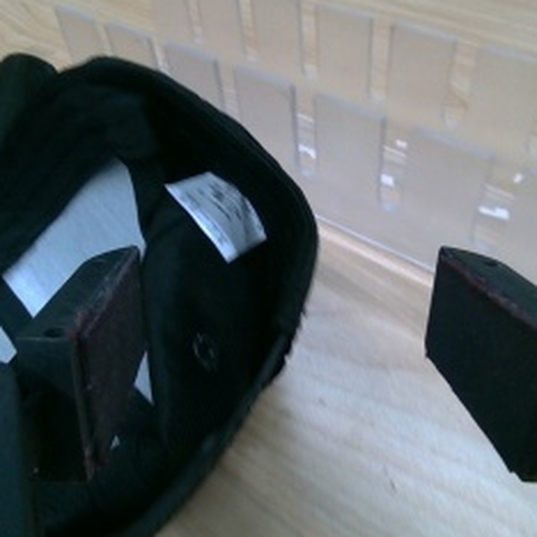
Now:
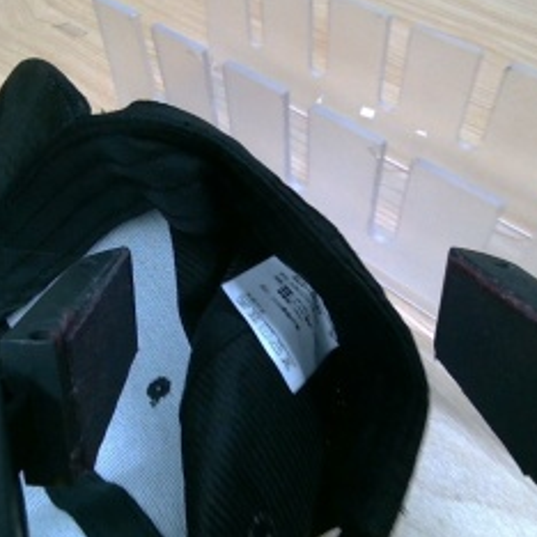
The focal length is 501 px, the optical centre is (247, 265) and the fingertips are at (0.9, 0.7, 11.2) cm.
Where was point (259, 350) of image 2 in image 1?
[197, 231]
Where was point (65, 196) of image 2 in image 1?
[43, 156]
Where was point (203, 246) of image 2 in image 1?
[153, 170]
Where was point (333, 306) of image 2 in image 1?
[261, 209]
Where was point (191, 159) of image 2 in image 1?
[137, 97]
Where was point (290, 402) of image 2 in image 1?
[226, 266]
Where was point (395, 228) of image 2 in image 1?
[316, 161]
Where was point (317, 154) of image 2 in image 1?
[246, 107]
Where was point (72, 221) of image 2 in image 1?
[51, 178]
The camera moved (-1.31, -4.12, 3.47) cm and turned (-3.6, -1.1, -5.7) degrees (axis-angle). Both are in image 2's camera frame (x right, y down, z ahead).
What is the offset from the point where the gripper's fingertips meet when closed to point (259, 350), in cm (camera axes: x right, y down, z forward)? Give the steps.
In image 1: (197, 231)
Lens distortion: small
Corrected for the turn = (197, 231) rotated by (3.6, 1.1, 5.7) degrees = (212, 195)
Shift in y = 195 - 350 = -155 px
Pixels from centre = 195 - 265 = -70 px
Depth = (focal length × move down - pixels from centre × move ahead) / shift = (501 × (-4.12) - (-70) × 3.47) / (-155) = (-2064.12 - (-242.9)) / (-155) = -1821.22 / (-155) = 11.7 cm
Right of the camera = (x - centre x) × depth / focal length = (259 - 247) × 11.7 / 501 = 0.3 cm
Down from the camera = (y - centre y) × depth / focal length = (350 - 265) × 11.7 / 501 = 2.0 cm
From the fingertips = (right, down, depth) - fingertips = (0.3, 2.0, 11.7) - (0.9, 0.7, 11.2) = (-0.6, 1.3, 0.5) cm
Would the fingertips close on that exact spot? maybe
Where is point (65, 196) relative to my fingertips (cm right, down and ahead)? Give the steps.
In image 1: (43, 156)
Lens distortion: small
Corrected for the turn = (43, 156) rotated by (3.6, 1.1, 5.7) degrees = (64, 104)
Shift in y = 104 - 196 = -92 px
Pixels from centre = 104 - 265 = -161 px
Depth = (focal length × move down - pixels from centre × move ahead) / shift = (501 × (-4.12) - (-161) × 3.47) / (-92) = (-2064.12 - (-558.67)) / (-92) = -1505.45 / (-92) = 16.4 cm
Right of the camera = (x - centre x) × depth / focal length = (65 - 247) × 16.4 / 501 = -6.0 cm
Down from the camera = (y - centre y) × depth / focal length = (196 - 265) × 16.4 / 501 = -2.3 cm
From the fingertips = (right, down, depth) - fingertips = (-6.0, -2.3, 16.4) - (0.9, 0.7, 11.2) = (-6.9, -3.0, 5.2) cm
Would the fingertips close on that exact spot? no
